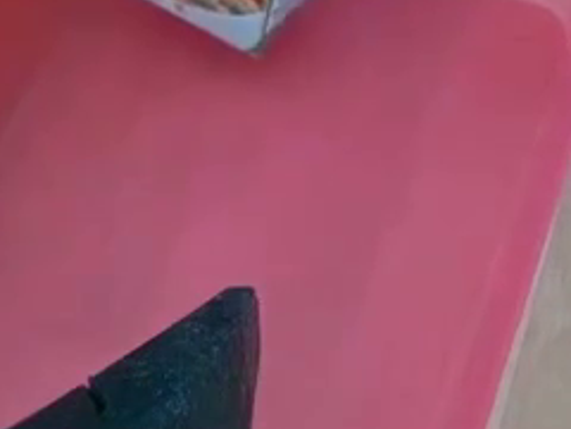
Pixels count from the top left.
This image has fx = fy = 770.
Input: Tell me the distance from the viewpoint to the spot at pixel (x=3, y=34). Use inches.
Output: Maybe 10.0 in.
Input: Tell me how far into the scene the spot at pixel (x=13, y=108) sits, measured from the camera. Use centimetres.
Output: Its depth is about 26.7 cm.
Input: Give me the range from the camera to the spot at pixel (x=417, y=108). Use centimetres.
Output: Its depth is about 25.0 cm.
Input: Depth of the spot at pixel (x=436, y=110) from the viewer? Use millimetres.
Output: Its depth is about 249 mm.
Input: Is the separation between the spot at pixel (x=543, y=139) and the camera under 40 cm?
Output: Yes
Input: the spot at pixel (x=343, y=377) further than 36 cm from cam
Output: No
